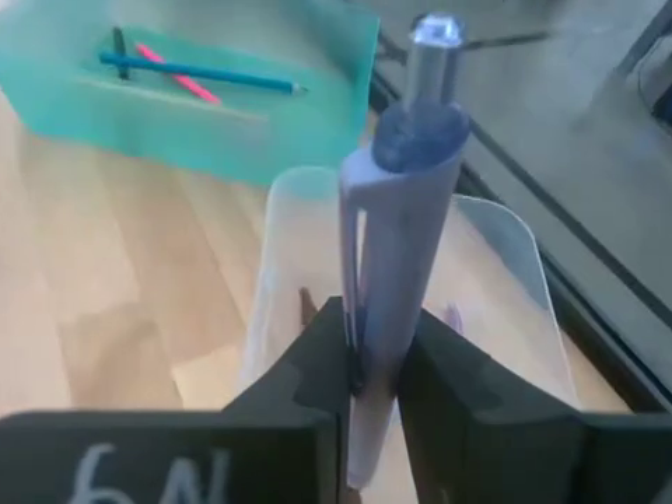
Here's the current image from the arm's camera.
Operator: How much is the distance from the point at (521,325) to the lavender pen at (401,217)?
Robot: About 278 millimeters.
